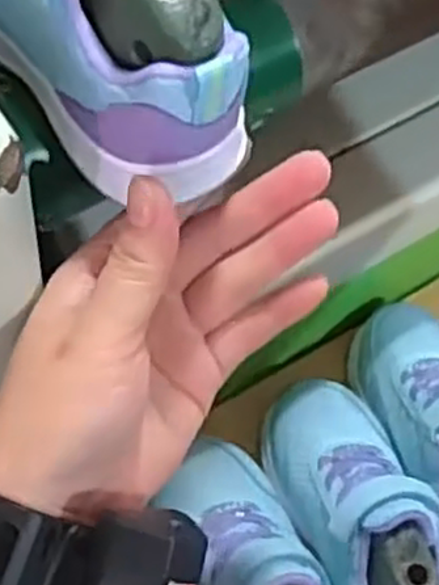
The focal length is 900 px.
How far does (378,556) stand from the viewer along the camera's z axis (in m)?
0.451

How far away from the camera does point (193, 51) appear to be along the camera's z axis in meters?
0.272

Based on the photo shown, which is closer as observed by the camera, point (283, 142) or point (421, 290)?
point (283, 142)

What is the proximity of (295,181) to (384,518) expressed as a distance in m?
0.198

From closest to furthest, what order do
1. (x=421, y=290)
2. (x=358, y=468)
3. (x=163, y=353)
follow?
(x=163, y=353)
(x=358, y=468)
(x=421, y=290)

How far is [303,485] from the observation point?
0.495 metres

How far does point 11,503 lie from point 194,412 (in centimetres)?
7.8

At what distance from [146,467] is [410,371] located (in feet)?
0.797

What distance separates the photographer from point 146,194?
0.953 feet

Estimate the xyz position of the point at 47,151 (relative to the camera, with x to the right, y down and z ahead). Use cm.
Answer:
(-6.5, -5.3, 33.9)

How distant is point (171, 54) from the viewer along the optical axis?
0.273 meters

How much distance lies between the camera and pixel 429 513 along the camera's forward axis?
0.448 metres

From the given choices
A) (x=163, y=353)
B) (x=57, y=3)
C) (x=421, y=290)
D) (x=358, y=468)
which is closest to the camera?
(x=57, y=3)

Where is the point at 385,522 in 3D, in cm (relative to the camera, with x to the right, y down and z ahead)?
(8.1, 11.2, 44.2)

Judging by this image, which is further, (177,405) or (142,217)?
(177,405)

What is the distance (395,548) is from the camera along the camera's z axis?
0.441 metres

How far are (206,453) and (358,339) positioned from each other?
0.136 m

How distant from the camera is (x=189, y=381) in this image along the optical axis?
338 mm

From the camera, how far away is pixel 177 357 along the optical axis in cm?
33.5

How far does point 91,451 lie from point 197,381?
0.056 m

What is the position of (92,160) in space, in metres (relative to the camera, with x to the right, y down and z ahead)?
(-0.045, -0.046, 0.317)

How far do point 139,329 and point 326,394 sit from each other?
25.2cm
